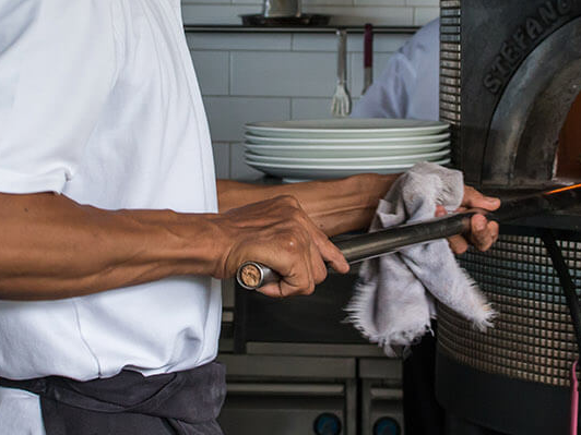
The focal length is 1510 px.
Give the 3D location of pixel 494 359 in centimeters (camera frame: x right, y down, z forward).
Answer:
(35, 24, 259)

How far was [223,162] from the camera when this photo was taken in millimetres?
4902

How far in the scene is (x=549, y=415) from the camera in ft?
8.24

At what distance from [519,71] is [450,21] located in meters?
0.20

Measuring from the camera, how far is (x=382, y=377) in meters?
4.01

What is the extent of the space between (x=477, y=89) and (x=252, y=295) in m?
0.82

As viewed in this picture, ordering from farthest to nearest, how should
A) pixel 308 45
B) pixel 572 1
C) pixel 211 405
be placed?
pixel 308 45
pixel 572 1
pixel 211 405

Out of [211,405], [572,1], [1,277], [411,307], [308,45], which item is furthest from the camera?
[308,45]

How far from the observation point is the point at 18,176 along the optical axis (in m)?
1.24

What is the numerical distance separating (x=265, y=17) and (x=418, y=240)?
3.07 m

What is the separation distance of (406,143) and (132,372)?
3.61 ft

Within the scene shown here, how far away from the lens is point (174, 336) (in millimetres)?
1465

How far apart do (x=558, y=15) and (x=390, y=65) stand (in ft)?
5.05

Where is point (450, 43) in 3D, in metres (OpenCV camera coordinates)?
(0.29, -0.32, 2.71)

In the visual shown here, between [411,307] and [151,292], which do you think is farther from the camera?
[411,307]

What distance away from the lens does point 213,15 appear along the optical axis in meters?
4.85

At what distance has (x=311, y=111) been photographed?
4855 mm

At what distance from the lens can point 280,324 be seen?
378 centimetres

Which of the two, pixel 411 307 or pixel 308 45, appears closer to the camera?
pixel 411 307

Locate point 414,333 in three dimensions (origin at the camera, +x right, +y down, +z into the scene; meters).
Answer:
(0.16, 0.15, 2.02)

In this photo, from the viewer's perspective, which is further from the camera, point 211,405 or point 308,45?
point 308,45

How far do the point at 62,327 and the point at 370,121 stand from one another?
1292 millimetres

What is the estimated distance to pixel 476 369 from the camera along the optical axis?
263cm
